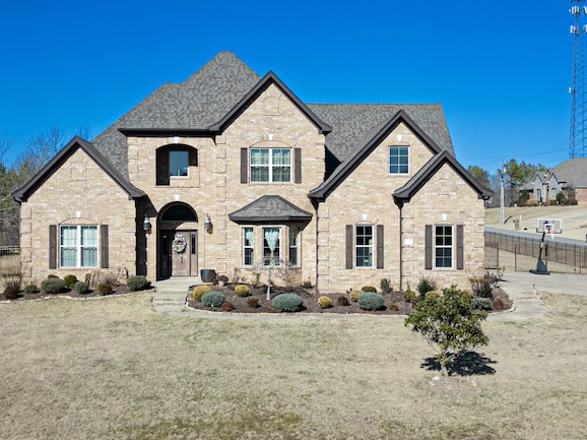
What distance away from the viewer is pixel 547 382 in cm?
1137

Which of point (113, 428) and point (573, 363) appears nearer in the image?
point (113, 428)

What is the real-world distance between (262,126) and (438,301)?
47.6 feet

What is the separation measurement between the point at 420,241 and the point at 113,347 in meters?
13.5

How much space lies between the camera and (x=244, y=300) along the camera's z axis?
802 inches

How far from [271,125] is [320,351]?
42.7 ft

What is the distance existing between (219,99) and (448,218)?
44.0 feet

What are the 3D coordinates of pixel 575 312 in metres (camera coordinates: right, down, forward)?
(11.22, 3.68, 19.32)

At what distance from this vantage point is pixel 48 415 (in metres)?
9.42

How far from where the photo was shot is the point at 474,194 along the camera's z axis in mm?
21687

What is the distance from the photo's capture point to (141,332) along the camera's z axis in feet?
52.0

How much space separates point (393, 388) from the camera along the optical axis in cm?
1097

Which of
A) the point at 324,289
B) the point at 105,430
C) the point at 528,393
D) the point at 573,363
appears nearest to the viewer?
the point at 105,430

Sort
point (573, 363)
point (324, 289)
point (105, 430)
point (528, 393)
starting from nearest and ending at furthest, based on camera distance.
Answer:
1. point (105, 430)
2. point (528, 393)
3. point (573, 363)
4. point (324, 289)

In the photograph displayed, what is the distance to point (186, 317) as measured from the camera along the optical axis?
18.0m

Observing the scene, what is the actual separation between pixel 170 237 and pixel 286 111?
9.09 metres

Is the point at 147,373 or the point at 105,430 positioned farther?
the point at 147,373

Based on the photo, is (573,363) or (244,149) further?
(244,149)

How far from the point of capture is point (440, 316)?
37.6 ft

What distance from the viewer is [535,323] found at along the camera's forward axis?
57.2 feet

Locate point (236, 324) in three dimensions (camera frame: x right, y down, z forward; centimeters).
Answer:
(-204, 371, 1709)

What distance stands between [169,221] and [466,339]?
1808cm

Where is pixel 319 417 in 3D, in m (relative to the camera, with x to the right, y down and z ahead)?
(0.51, 3.86, 9.44)
